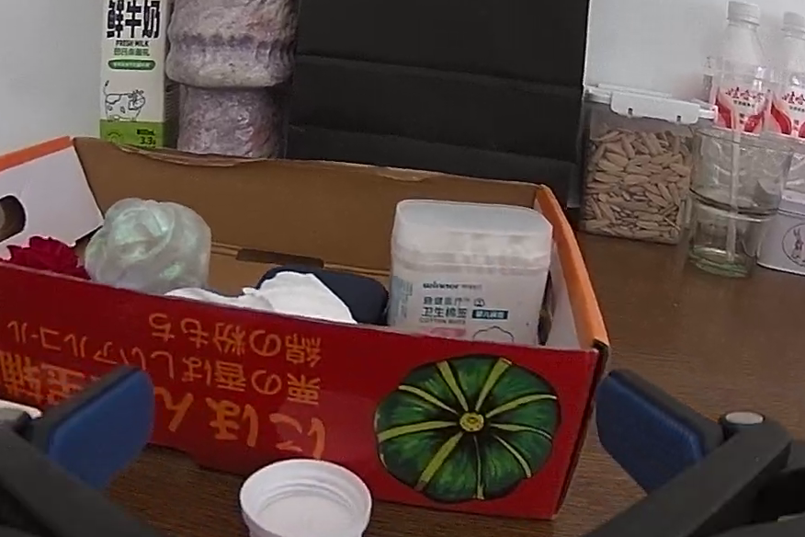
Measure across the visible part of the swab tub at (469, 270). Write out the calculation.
Physical span ≈ 6.5 cm
Opposite edges: (391, 261), (548, 278)
Span in pixels = √((548 - 391)² + (278 - 261)²) = 158 px
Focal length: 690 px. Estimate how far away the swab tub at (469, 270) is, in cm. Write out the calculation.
Depth = focal length × physical span / span in pixels = 690 × 6.5 / 158 = 28.4 cm
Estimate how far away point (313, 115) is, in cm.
60.3
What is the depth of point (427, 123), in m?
0.582
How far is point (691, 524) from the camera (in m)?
0.063
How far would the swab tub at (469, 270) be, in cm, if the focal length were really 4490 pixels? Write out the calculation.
Depth = focal length × physical span / span in pixels = 4490 × 6.5 / 158 = 184.7 cm
